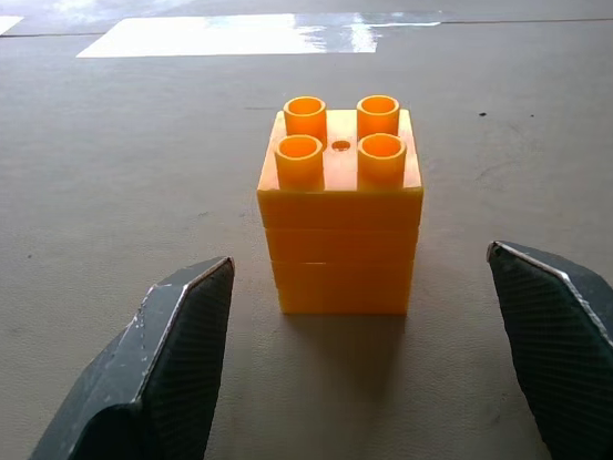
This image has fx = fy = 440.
distance from point (212, 405) to the cube seen at (340, 216)	46 millimetres
farther of point (186, 294) and point (329, 248)	point (329, 248)
the cube seen at (340, 216) z-depth	95 millimetres
point (545, 132) behind point (201, 394) (depth)	100 millimetres
point (212, 405) depth (from camera)	84 millimetres
sensor-to-point (313, 395) distance	99 millimetres
depth at point (302, 221)	96 millimetres
